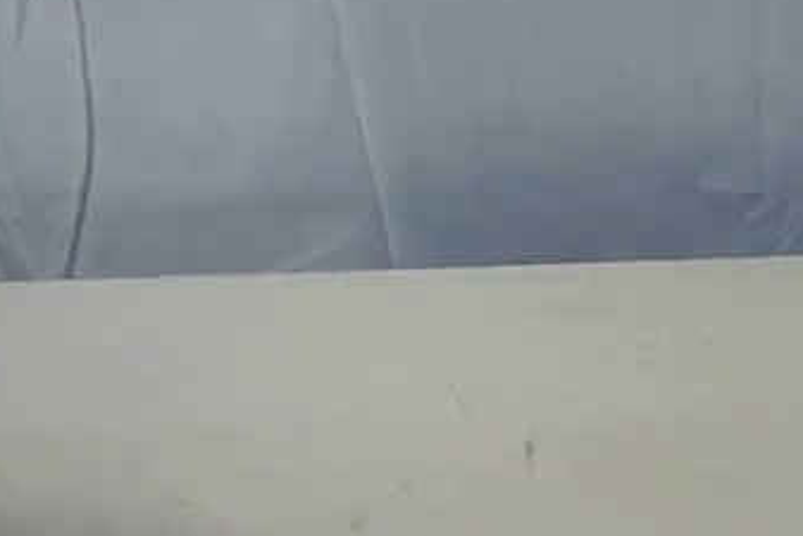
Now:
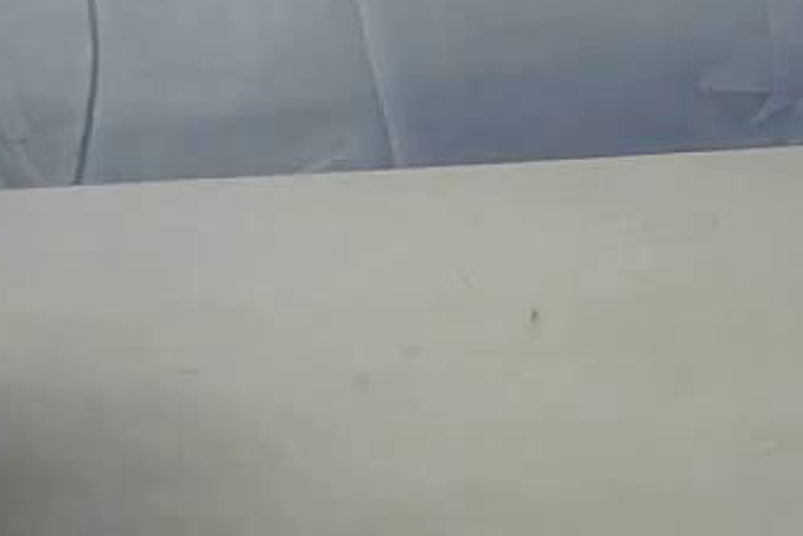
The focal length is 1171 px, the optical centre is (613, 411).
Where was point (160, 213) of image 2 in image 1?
[156, 312]
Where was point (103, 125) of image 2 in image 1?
[97, 207]
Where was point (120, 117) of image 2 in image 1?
[115, 201]
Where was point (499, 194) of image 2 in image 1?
[495, 301]
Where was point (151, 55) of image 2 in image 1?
[148, 143]
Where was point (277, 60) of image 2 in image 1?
[274, 151]
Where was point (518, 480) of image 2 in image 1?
out of view
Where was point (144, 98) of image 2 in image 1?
[139, 183]
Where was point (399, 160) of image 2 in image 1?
[395, 258]
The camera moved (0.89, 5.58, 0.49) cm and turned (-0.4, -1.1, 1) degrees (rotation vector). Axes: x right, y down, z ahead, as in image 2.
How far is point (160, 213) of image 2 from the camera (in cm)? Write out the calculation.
Match in image 1: (156, 312)
Lens distortion: small
Corrected for the turn = (156, 312) rotated by (0.4, 1.1, -1) degrees = (180, 312)
Shift in y = 312 - 213 = 99 px
Pixels from centre = 312 - 411 = -99 px
Depth = (focal length × move down - pixels from centre × move ahead) / shift = (1171 × 5.58 - (-99) × 0.49) / 99 = (6534.18 - (-48.51)) / 99 = 6582.69 / 99 = 66.5 cm
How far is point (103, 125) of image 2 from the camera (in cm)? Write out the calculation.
Match in image 1: (97, 207)
Lens distortion: small
Corrected for the turn = (97, 207) rotated by (0.4, 1.1, -1) degrees = (120, 209)
Shift in y = 209 - 125 = 84 px
Pixels from centre = 209 - 411 = -202 px
Depth = (focal length × move down - pixels from centre × move ahead) / shift = (1171 × 5.58 - (-202) × 0.49) / 84 = (6534.18 - (-98.98)) / 84 = 6633.16 / 84 = 79.0 cm
